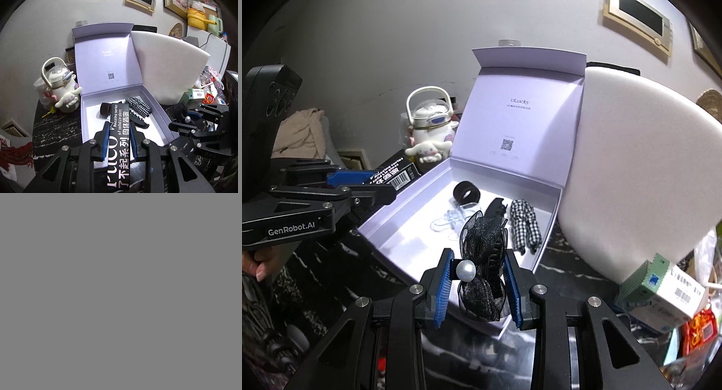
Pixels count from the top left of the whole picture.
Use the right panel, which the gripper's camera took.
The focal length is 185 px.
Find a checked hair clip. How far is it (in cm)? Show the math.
Location: (524, 223)
Edges: (511, 228), (538, 225)
Size in the image = √((538 - 511)² + (228 - 225)²) = 27 px
Real size ≈ 3.9 cm
Depth = focal length · real size / size in the image = 185 · 3.9 / 27 = 26.7 cm
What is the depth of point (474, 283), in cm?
9.0
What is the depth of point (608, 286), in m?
0.195
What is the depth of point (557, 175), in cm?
26.8
